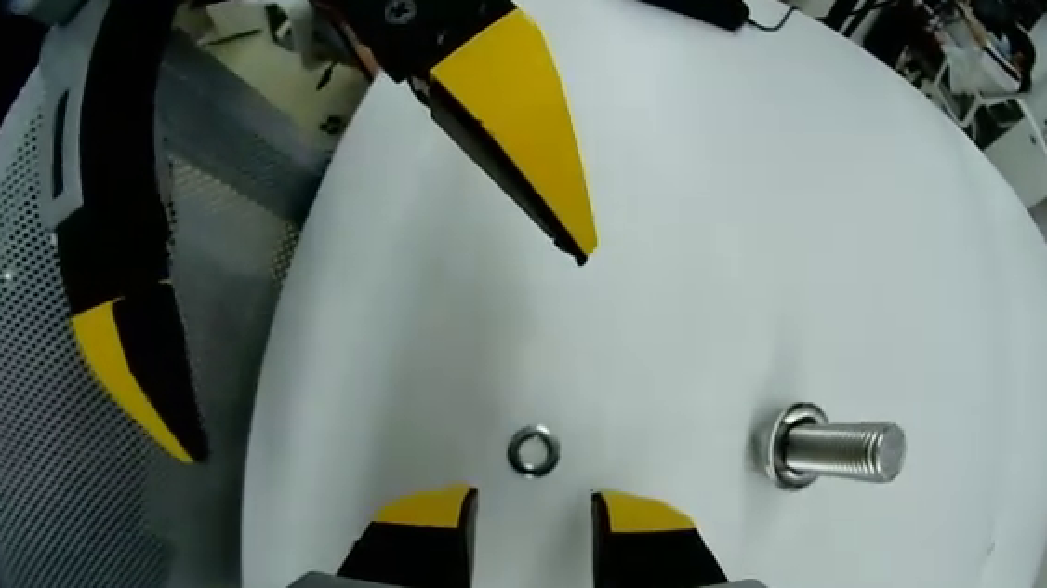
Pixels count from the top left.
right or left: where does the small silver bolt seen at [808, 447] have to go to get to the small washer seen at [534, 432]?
left

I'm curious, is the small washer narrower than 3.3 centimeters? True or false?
true

